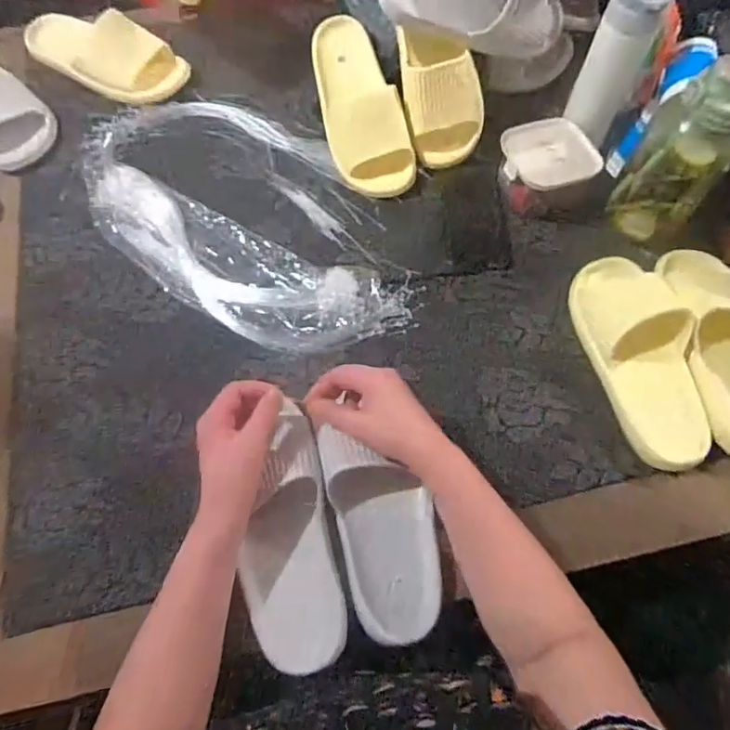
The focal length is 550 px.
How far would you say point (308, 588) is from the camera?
0.51 metres

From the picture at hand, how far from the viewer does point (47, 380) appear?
0.63 meters

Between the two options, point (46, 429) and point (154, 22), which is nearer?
point (46, 429)

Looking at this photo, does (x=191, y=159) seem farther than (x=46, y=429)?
Yes

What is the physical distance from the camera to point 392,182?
731 mm

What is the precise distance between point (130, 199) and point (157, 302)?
0.523 ft

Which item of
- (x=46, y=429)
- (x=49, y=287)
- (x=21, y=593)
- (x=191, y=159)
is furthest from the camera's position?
(x=191, y=159)

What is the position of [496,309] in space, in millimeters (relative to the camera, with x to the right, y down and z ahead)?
(161, -68, 672)

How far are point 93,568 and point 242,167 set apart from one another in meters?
0.53

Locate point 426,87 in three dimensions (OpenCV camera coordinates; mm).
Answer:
(80, -360, 712)

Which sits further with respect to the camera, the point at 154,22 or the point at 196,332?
the point at 154,22

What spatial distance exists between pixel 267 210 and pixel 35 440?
0.39 meters

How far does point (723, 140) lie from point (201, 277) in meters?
0.61

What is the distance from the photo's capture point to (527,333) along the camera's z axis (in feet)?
2.16

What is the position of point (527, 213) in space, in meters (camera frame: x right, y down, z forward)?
(0.214, -0.200, 0.722)

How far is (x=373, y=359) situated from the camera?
2.113 ft

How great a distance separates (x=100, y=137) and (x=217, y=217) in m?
0.22

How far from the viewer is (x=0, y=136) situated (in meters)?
0.73

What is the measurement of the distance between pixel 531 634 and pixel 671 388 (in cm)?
31.6

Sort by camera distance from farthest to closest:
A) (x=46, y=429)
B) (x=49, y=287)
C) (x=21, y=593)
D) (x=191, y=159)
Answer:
(x=191, y=159) → (x=49, y=287) → (x=46, y=429) → (x=21, y=593)

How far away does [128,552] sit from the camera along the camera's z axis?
551 mm

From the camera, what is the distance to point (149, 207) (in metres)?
0.71

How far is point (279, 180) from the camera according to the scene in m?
0.74
